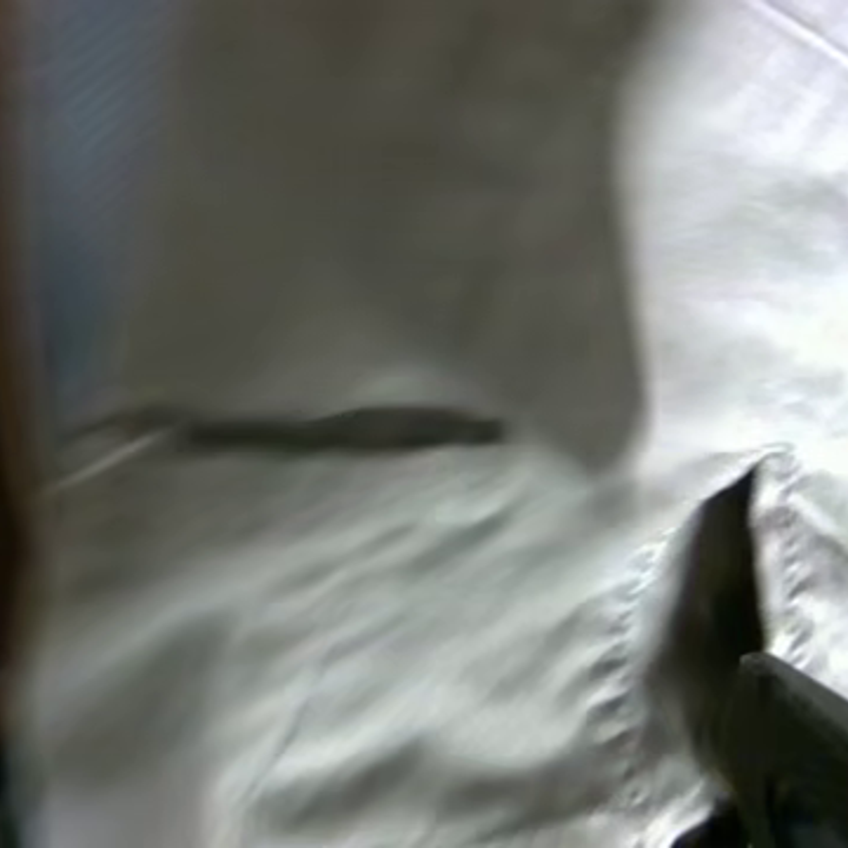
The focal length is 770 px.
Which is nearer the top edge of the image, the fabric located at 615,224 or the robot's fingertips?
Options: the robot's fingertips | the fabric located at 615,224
the fabric located at 615,224
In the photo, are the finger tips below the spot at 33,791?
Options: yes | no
no
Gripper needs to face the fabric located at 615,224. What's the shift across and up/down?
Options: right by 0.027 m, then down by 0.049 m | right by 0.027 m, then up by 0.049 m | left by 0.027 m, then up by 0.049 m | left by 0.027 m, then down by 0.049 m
right by 0.027 m, then up by 0.049 m
